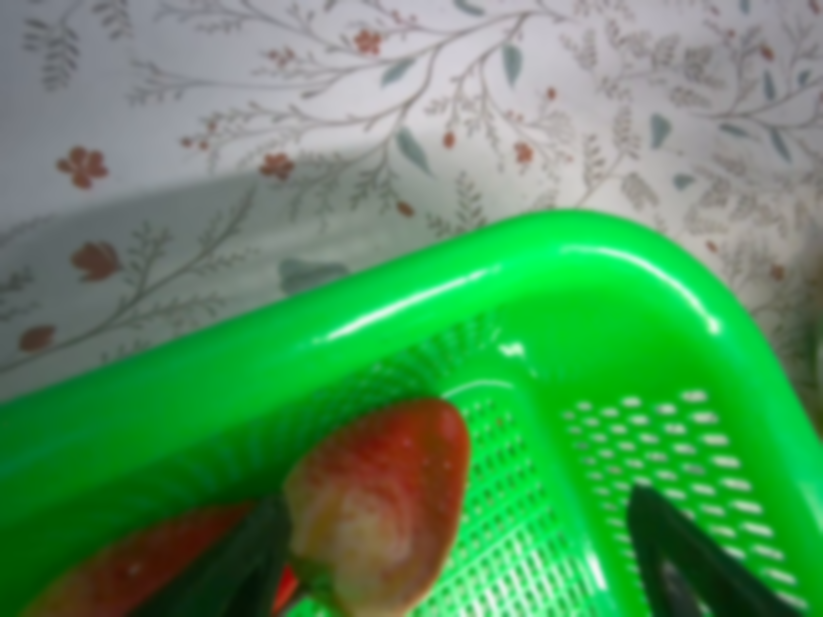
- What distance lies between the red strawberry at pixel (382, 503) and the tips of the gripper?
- 0.026 meters
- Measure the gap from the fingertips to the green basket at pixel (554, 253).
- 0.070 meters
